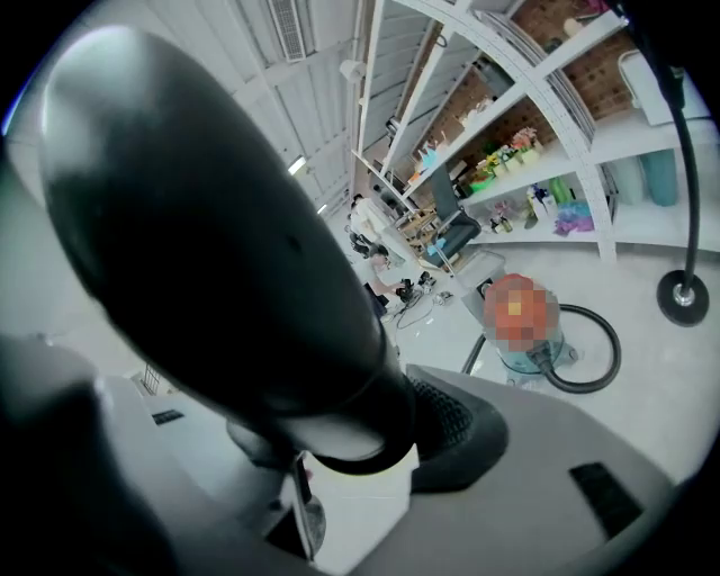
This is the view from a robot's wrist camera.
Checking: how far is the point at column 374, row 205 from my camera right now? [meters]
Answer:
approx. 2.94m
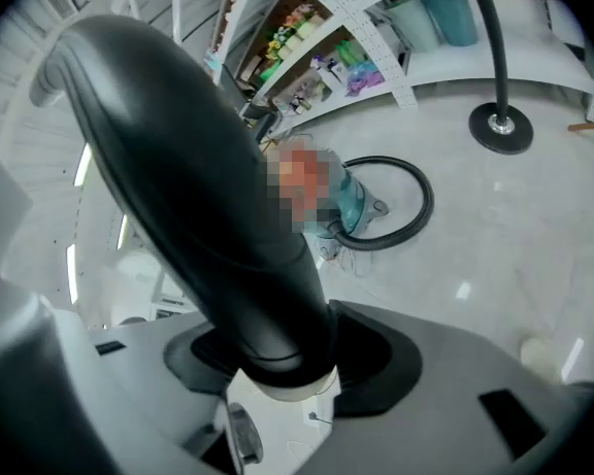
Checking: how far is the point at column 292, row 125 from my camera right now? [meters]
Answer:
approx. 1.37m
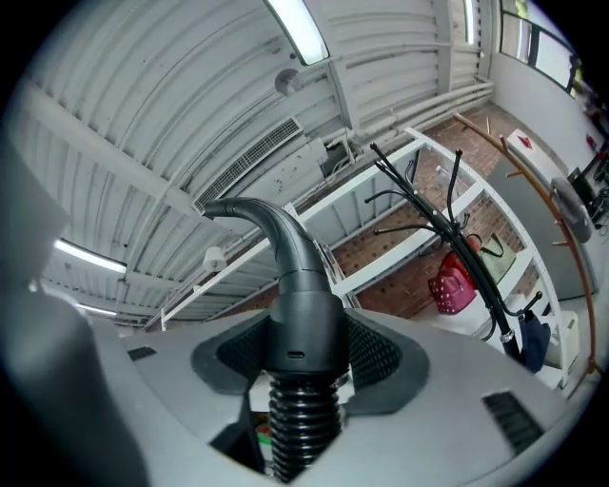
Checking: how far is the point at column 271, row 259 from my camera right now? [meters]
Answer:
approx. 1.08m
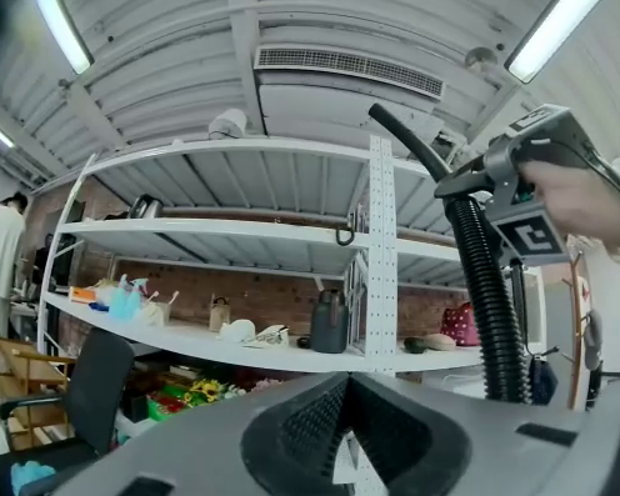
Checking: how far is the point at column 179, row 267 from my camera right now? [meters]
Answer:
approx. 1.34m
